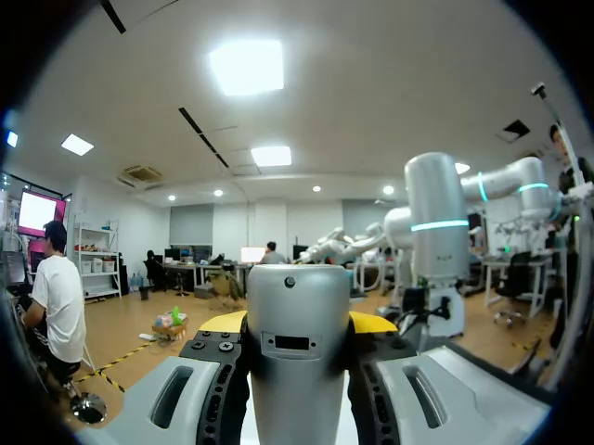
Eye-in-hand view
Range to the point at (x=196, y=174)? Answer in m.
about 3.41 m
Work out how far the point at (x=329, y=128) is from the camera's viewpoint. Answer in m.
about 2.35 m
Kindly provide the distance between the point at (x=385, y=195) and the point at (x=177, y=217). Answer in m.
about 5.69 m
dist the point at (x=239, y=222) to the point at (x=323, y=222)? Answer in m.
about 2.13 m
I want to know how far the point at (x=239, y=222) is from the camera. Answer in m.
about 4.88 m
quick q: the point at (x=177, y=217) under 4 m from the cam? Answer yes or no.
no
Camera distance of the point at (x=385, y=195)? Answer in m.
about 4.79 m
